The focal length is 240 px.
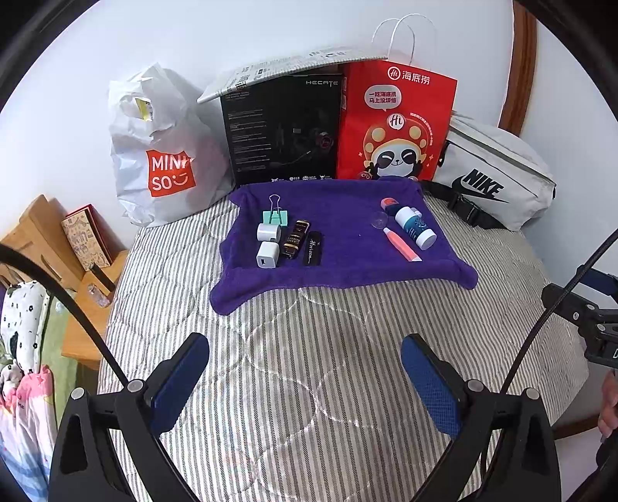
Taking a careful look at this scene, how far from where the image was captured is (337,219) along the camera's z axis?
0.406m

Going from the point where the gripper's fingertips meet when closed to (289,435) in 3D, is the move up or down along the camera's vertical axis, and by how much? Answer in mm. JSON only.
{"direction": "down", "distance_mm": 146}

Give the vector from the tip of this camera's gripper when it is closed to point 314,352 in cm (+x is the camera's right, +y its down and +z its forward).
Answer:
(1.2, 6.7, 14.1)

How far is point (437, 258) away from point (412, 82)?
0.326 metres

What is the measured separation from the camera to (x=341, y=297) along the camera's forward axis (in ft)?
1.043

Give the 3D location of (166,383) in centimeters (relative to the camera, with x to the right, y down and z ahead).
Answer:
(-5.0, 4.2, 6.8)

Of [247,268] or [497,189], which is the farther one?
[497,189]

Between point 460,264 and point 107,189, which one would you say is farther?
point 107,189

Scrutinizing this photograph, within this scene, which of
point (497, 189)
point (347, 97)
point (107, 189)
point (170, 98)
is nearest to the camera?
point (170, 98)

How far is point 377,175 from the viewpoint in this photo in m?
0.448

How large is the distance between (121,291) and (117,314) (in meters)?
0.046

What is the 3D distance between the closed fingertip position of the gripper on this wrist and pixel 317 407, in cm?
15.6

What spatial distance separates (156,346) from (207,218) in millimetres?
258

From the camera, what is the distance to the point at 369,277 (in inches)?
12.38

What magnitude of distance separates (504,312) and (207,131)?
0.594 m

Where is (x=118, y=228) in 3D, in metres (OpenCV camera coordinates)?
(-0.587, -0.126, 0.571)

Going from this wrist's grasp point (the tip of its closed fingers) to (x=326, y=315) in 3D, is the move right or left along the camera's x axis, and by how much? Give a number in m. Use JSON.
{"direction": "right", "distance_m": 0.028}

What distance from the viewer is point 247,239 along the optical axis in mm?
356

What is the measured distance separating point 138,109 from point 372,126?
1.280ft

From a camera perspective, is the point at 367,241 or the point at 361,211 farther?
the point at 361,211

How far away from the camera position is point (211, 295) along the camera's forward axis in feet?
0.966

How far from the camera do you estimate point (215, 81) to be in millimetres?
306

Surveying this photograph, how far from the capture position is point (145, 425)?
0.047 m

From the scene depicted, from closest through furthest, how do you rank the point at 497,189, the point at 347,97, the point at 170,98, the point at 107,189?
the point at 170,98, the point at 347,97, the point at 497,189, the point at 107,189

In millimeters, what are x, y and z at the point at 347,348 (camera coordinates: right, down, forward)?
(52, 99, 274)

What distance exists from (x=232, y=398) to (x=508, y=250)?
57.8 cm

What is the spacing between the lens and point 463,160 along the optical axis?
39.5 cm
